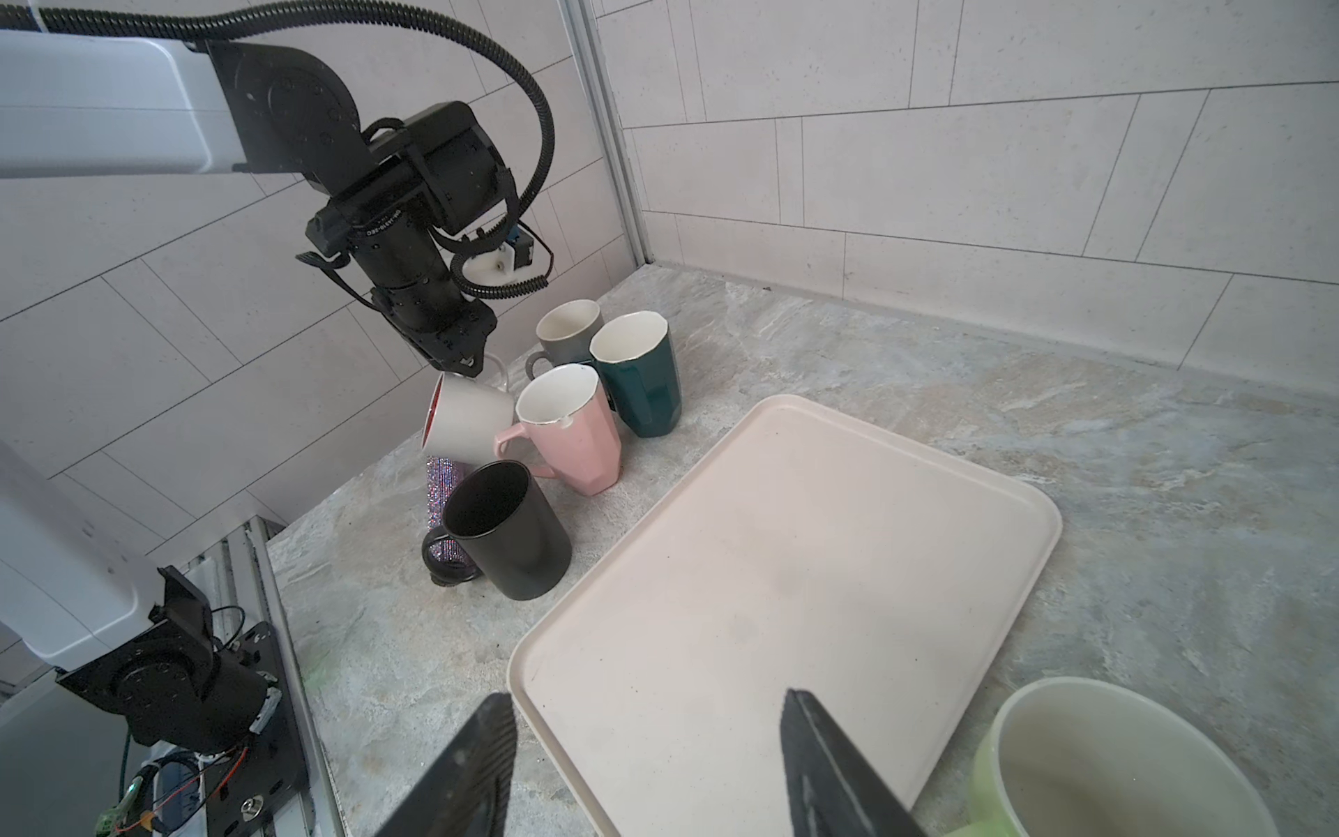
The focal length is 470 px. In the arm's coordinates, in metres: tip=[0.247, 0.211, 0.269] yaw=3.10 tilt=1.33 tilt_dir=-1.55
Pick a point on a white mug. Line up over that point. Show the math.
White mug: at (471, 411)
Spot straight below the gripper: below the picture
Gap right in the picture ≈ -0.206 m
Gap up in the picture ≈ 0.339 m
Picture right, in the arm's axes = (cos(yaw), sin(yaw)) = (cos(3.10), sin(3.10)) = (-0.999, 0.042)
Picture up, in the arm's axes = (-sin(yaw), cos(yaw)) = (-0.042, -0.999)
Move = gap right × picture right + gap up × picture up = -0.206 × (-0.999, 0.042) + 0.339 × (-0.042, -0.999) = (0.192, -0.347) m
Target = tip + move = (0.247, 0.211) + (0.192, -0.347) = (0.439, -0.136) m
Distance to move = √(0.192² + (-0.347)²) = 0.397 m
Lined up to begin with (within 0.02 m)? 0.397 ≥ 0.02, so no
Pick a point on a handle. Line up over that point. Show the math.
Handle: at (518, 428)
Spot straight below the gripper: below the picture
Gap right in the picture ≈ -0.157 m
Gap up in the picture ≈ 0.314 m
Picture right, in the arm's axes = (cos(yaw), sin(yaw)) = (cos(3.10), sin(3.10)) = (-0.999, 0.042)
Picture up, in the arm's axes = (-sin(yaw), cos(yaw)) = (-0.042, -0.999)
Move = gap right × picture right + gap up × picture up = -0.157 × (-0.999, 0.042) + 0.314 × (-0.042, -0.999) = (0.144, -0.320) m
Target = tip + move = (0.247, 0.211) + (0.144, -0.320) = (0.391, -0.109) m
Distance to move = √(0.144² + (-0.320)²) = 0.351 m
Lined up to begin with (within 0.02 m)? 0.351 ≥ 0.02, so no
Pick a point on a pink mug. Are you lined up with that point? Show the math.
Pink mug: at (569, 420)
Spot straight below the gripper: below the picture
Gap right in the picture ≈ -0.102 m
Gap up in the picture ≈ 0.299 m
Picture right, in the arm's axes = (cos(yaw), sin(yaw)) = (cos(3.10), sin(3.10)) = (-0.999, 0.042)
Picture up, in the arm's axes = (-sin(yaw), cos(yaw)) = (-0.042, -0.999)
Move = gap right × picture right + gap up × picture up = -0.102 × (-0.999, 0.042) + 0.299 × (-0.042, -0.999) = (0.089, -0.303) m
Target = tip + move = (0.247, 0.211) + (0.089, -0.303) = (0.336, -0.092) m
Distance to move = √(0.089² + (-0.303)²) = 0.316 m
Lined up (within 0.02 m)? 0.316 ≥ 0.02, so no
